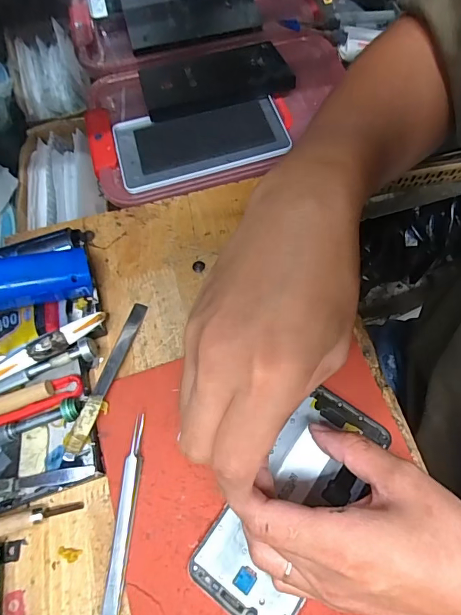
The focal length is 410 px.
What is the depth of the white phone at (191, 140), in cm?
46.6
